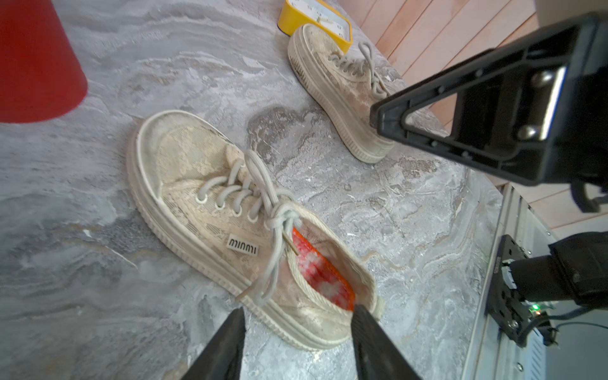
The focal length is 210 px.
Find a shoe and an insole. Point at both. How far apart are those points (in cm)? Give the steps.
Shoe: pixel (214, 207), depth ≈ 16.1 cm
Insole: pixel (343, 297), depth ≈ 15.9 cm
Gap in the image plane ≈ 11.5 cm
Depth gap = 16.1 - 15.9 = 0.2 cm
Straight-line distance = √(gap in the image plane² + depth gap²) = √(11.5² + 0.2²) = 11.5 cm
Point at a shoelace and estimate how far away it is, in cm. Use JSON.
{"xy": [281, 215], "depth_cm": 13.4}
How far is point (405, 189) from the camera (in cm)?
35.7
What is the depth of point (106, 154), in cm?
19.3
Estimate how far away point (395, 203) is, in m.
0.330
